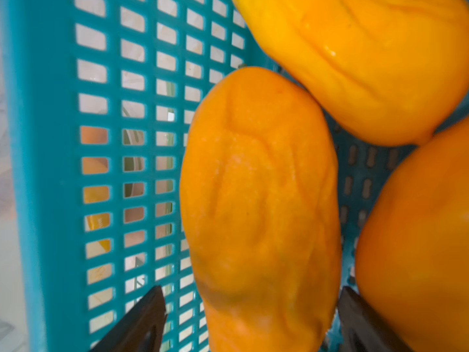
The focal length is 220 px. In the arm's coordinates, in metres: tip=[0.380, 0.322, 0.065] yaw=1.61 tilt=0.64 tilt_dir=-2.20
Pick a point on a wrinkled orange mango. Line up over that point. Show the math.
Wrinkled orange mango: pixel (261, 200)
Where the gripper would land: (256, 302)
Error right in the image ≈ 0.010 m
Error up in the image ≈ 0.046 m
Image right, in the arm's axes = (cos(yaw), sin(yaw)) = (cos(1.61), sin(1.61)) = (-0.039, 0.999)
Image up, in the arm's axes = (-sin(yaw), cos(yaw)) = (-0.999, -0.039)
Move = error right × image right + error up × image up = 0.010 × (-0.039, 0.999) + 0.046 × (-0.999, -0.039) = (-0.046, 0.008) m
Goal = tip + move = (0.380, 0.322) + (-0.046, 0.008) = (0.334, 0.330) m
Length of the move = √((-0.046)² + 0.008²) = 0.047 m
Lined up before moving (within 0.02 m)? 0.047 ≥ 0.02, so no
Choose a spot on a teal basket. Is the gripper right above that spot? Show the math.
Teal basket: pixel (27, 160)
Where the gripper would land: (256, 302)
Error right in the image ≈ -0.049 m
Error up in the image ≈ 0.058 m
Image right, in the arm's axes = (cos(yaw), sin(yaw)) = (cos(1.61), sin(1.61)) = (-0.039, 0.999)
Image up, in the arm's axes = (-sin(yaw), cos(yaw)) = (-0.999, -0.039)
Move = error right × image right + error up × image up = -0.049 × (-0.039, 0.999) + 0.058 × (-0.999, -0.039) = (-0.056, -0.051) m
Goal = tip + move = (0.380, 0.322) + (-0.056, -0.051) = (0.324, 0.271) m
Length of the move = √((-0.056)² + (-0.051)²) = 0.076 m
Lined up (within 0.02 m)? 0.076 ≥ 0.02, so no
